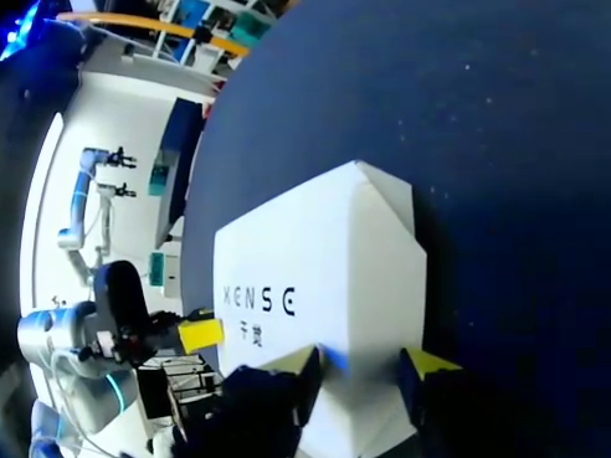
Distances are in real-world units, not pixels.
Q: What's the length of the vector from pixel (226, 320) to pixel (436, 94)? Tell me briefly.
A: As the crow flies, pixel (226, 320) to pixel (436, 94) is 23.2 centimeters.
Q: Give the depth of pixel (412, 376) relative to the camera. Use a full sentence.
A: In this image, the depth of pixel (412, 376) is roughly 7.7 centimeters.
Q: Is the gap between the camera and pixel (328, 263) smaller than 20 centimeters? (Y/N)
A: Y
